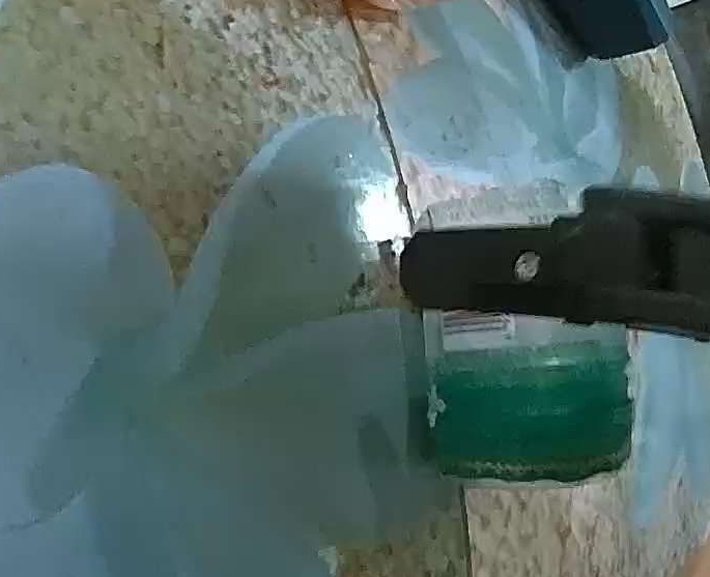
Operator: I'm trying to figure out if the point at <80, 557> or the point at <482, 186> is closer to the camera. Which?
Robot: The point at <80, 557>.
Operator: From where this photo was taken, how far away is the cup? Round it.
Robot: 16cm.
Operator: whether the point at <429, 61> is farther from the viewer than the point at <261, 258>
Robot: Yes.
